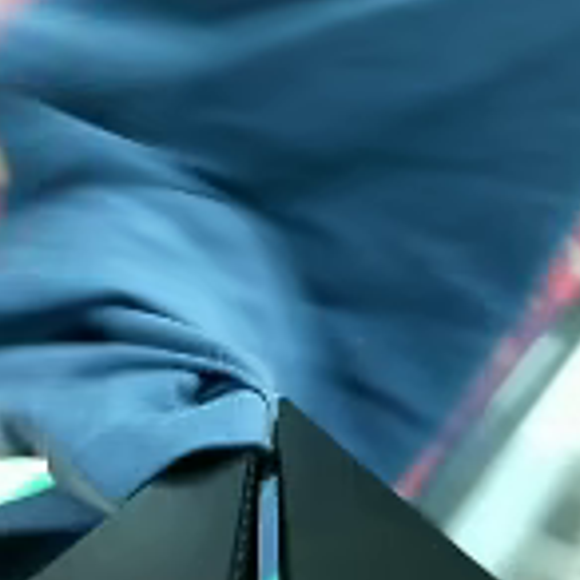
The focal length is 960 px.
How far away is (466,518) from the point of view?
26.02 inches

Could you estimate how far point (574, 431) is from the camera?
74.8 cm

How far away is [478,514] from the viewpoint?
0.67 metres

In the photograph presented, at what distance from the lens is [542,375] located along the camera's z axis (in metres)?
0.77

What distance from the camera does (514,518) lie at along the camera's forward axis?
0.68m
